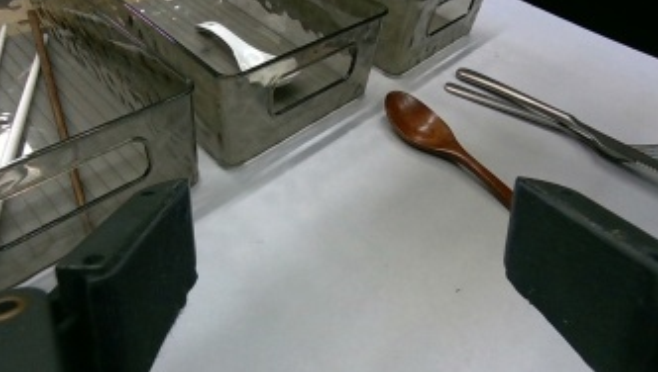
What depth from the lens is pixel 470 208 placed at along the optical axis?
0.301 m

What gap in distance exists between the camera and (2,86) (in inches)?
12.19

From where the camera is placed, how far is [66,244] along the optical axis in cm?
22.1

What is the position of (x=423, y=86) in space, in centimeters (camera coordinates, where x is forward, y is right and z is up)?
(39.2, 8.6, 9.1)

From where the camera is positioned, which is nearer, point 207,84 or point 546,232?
point 546,232

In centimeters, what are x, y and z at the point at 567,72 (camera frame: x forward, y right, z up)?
(44.7, 24.7, 11.8)

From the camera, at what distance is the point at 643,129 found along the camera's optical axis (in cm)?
39.7

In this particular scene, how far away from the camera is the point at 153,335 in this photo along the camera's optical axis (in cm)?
7.7

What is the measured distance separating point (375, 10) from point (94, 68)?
0.724 ft

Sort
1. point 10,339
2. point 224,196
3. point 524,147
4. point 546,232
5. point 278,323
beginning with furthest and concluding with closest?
1. point 524,147
2. point 224,196
3. point 278,323
4. point 546,232
5. point 10,339

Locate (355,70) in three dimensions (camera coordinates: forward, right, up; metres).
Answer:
(0.328, 0.020, 0.089)

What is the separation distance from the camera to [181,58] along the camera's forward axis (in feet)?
0.822

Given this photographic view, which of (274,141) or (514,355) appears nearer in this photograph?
(514,355)

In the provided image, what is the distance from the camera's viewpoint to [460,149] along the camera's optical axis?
12.63 inches

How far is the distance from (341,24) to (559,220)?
0.305 m

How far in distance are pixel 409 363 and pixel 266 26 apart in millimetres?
332

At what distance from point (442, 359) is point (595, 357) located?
6.43 inches

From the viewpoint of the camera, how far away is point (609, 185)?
338 mm

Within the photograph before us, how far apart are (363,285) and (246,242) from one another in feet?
0.239

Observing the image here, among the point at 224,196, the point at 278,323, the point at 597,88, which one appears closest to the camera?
the point at 278,323

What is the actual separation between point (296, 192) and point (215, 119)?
0.071 metres

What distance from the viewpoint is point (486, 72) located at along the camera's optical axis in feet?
1.392

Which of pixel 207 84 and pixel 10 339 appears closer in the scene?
pixel 10 339
